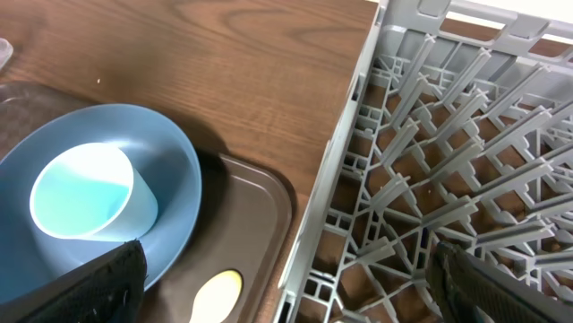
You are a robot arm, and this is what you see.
<question>In this picture, how far from the camera is the blue plate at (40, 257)?</question>
<answer>27.6 centimetres.</answer>
<question>Which way is the blue plate from the fingertips, left or right, and how far?</question>
<answer>Left by 23.4 centimetres.</answer>
